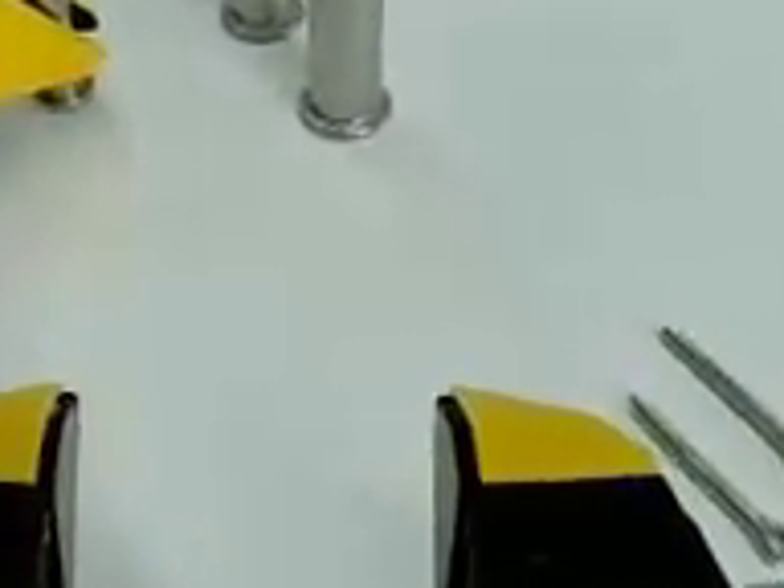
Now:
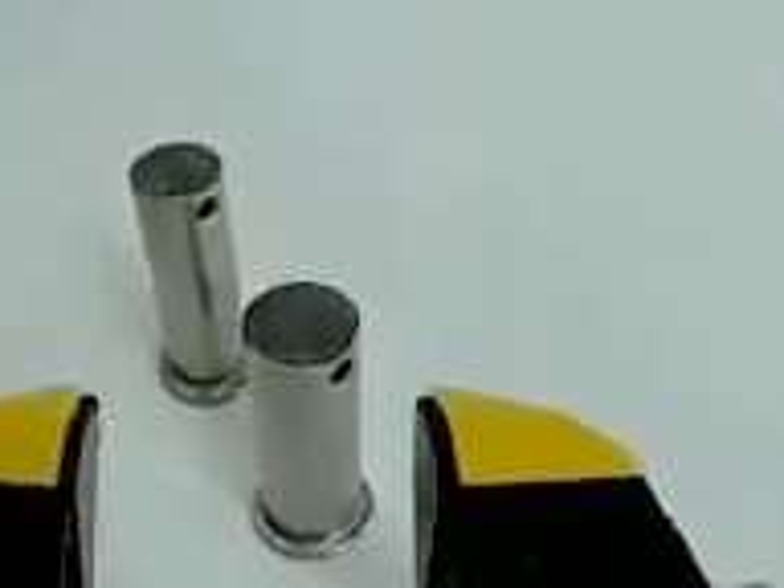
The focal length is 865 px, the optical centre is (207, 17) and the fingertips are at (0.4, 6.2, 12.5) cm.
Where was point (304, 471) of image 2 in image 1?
[342, 59]
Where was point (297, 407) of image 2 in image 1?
out of view
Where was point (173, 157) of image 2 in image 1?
out of view
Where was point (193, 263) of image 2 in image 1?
out of view
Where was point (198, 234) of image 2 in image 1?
out of view
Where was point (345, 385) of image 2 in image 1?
out of view
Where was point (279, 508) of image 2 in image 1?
[322, 100]
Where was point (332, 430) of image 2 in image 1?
[364, 26]
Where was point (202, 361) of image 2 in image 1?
[258, 7]
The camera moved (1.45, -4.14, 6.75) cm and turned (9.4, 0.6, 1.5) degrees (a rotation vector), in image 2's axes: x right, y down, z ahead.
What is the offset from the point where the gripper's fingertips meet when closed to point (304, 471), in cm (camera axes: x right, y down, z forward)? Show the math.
In image 1: (342, 59)
Lens distortion: too large to triangulate
Estimated depth ≈ 14.2 cm
Right of the camera ≈ 1.8 cm
Down from the camera ≈ 8.3 cm
Offset = (right, down, depth) - fingertips = (1.8, 8.3, 14.2) - (0.4, 6.2, 12.5) = (1.4, 2.1, 1.7) cm
Is that point where the fingertips would close? no
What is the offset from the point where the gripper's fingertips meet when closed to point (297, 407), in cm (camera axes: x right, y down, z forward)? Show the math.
In image 1: out of view, so can't triangulate
Estimated depth ≈ 13.3 cm
Right of the camera ≈ 1.5 cm
Down from the camera ≈ 6.5 cm
Offset = (right, down, depth) - fingertips = (1.5, 6.5, 13.3) - (0.4, 6.2, 12.5) = (1.1, 0.3, 0.8) cm
Is that point where the fingertips would close? maybe
